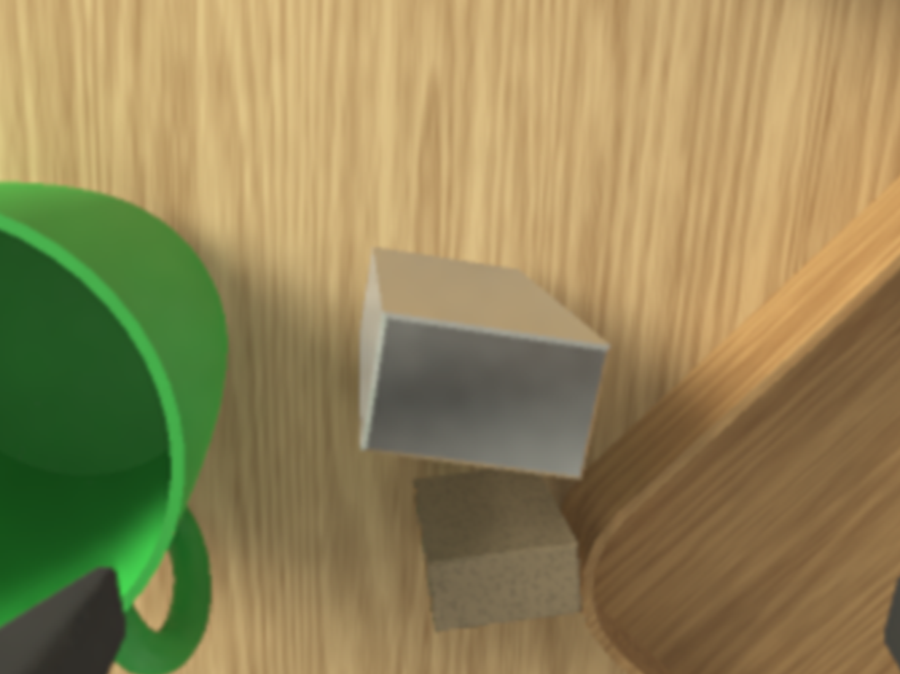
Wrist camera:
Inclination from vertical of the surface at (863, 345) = 90 degrees
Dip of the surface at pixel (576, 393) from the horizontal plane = 0 degrees
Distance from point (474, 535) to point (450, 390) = 7.8 centimeters
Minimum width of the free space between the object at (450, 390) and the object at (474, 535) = 3.3 centimeters
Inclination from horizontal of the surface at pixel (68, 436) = 0 degrees
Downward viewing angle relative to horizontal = 77 degrees
